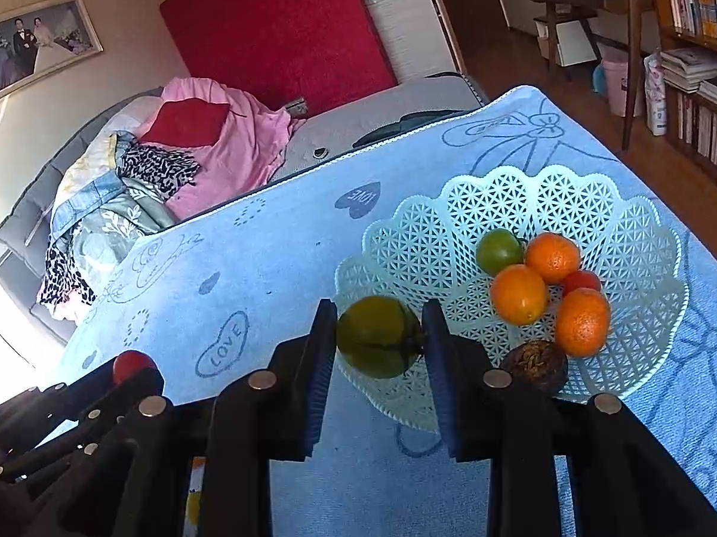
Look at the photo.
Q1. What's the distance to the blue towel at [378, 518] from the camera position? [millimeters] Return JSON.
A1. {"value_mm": 154}

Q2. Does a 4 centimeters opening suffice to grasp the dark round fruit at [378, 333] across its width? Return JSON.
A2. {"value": true}

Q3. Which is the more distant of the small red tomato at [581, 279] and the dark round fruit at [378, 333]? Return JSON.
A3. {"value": "small red tomato"}

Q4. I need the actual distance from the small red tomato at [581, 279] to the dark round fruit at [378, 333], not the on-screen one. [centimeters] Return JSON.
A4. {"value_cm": 15.7}

